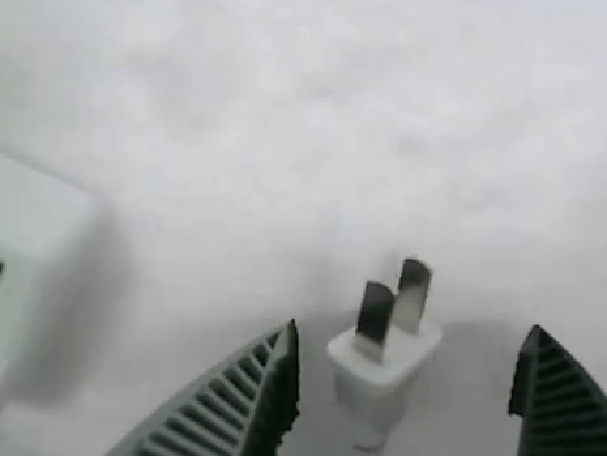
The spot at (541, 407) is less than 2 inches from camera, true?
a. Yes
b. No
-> b
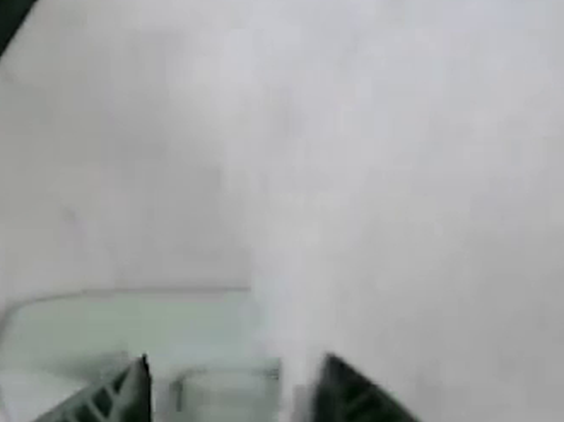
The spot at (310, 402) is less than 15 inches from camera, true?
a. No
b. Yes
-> b
